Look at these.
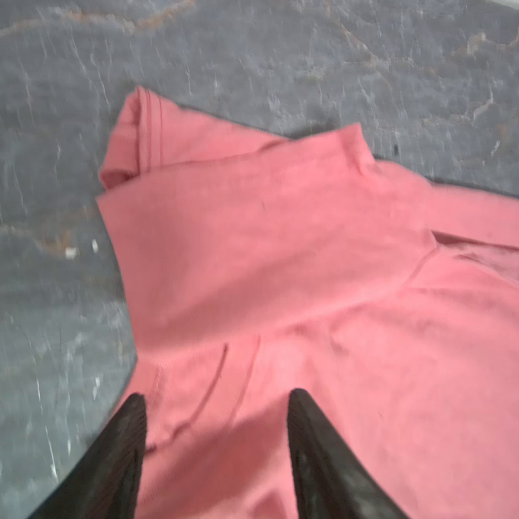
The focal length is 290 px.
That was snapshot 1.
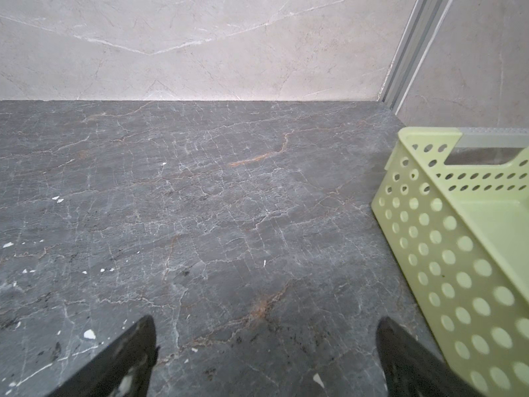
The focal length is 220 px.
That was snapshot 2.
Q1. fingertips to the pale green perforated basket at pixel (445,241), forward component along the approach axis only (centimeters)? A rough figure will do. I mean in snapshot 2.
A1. 6 centimeters

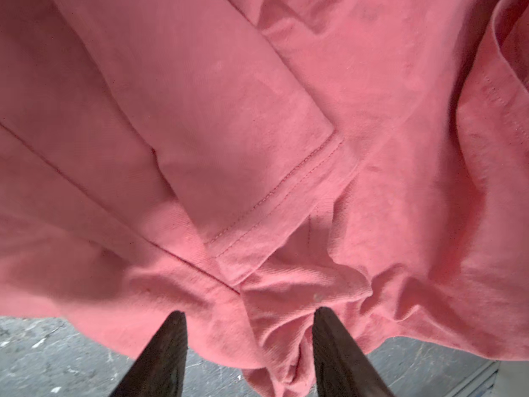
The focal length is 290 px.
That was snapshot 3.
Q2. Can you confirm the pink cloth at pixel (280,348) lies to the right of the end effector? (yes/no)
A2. Yes

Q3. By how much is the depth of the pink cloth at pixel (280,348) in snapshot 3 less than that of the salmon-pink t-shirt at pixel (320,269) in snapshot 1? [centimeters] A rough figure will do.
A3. 7 centimeters

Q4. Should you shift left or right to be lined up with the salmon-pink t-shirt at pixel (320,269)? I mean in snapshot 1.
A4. Right

